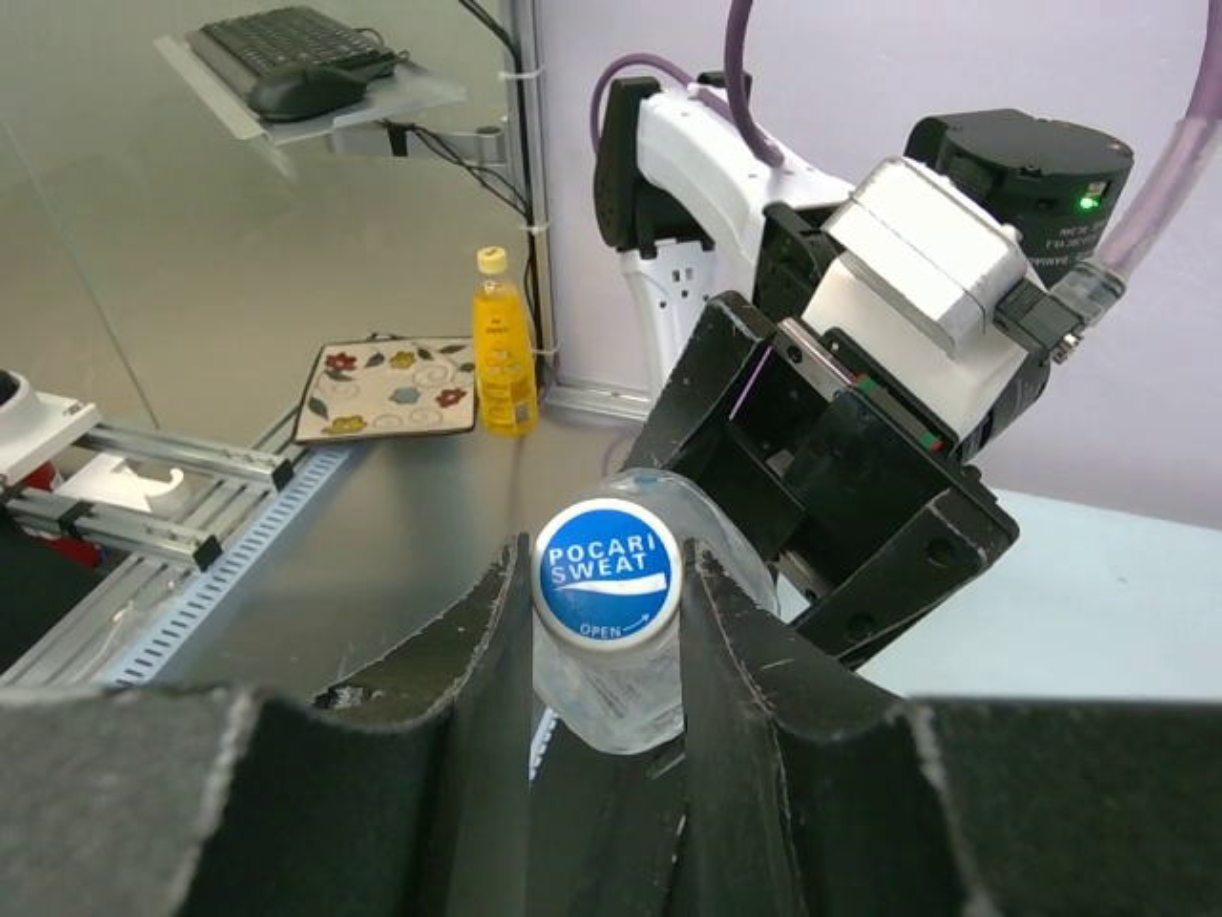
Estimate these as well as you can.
<question>Quick check: the small slim bottle at <503, 335> wider than 30 mm?</question>
<answer>Yes.</answer>
<question>Which is nearer to us in this shot, the cap at <604, 564> or the small slim bottle at <503, 335>?</question>
<answer>cap</answer>
